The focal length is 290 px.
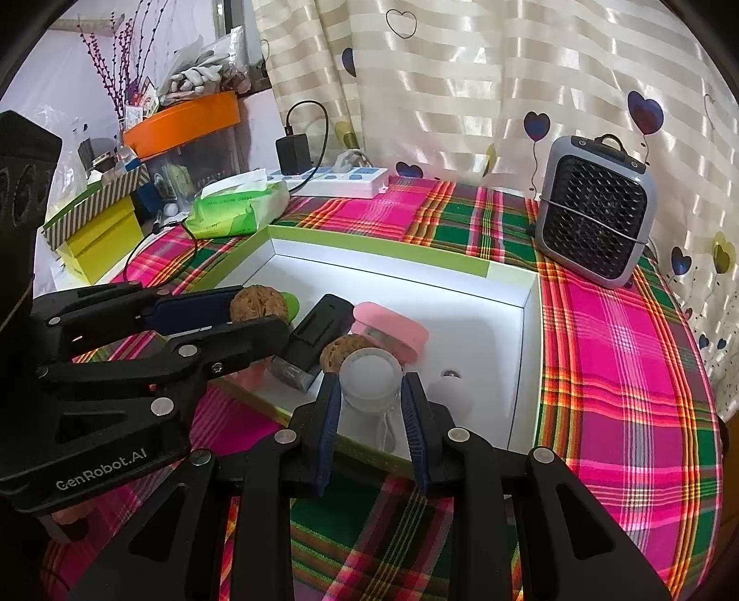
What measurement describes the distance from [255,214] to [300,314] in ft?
0.532

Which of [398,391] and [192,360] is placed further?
[398,391]

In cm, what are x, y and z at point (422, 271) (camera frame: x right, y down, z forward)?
(4.2, -3.0, 21.6)

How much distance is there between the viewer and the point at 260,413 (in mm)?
154

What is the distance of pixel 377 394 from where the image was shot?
4.52 inches

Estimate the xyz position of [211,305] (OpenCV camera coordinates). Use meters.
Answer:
(-0.078, -0.002, 0.126)

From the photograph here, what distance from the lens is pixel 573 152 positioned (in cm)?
17.1

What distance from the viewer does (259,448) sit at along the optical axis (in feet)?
0.233

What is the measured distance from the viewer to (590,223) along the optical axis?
0.191m

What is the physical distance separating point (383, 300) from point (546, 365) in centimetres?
12.9

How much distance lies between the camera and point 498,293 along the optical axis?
198 millimetres

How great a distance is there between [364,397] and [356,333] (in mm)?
66

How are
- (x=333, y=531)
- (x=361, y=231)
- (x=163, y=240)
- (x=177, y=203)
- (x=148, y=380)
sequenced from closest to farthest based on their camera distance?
1. (x=148, y=380)
2. (x=333, y=531)
3. (x=361, y=231)
4. (x=163, y=240)
5. (x=177, y=203)

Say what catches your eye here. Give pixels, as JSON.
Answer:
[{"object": "clear capped bottle", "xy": [370, 375]}]

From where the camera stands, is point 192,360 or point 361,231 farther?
point 361,231

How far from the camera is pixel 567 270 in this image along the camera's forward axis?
0.234 metres

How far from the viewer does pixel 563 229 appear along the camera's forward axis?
216 mm

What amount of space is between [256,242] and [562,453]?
0.948ft
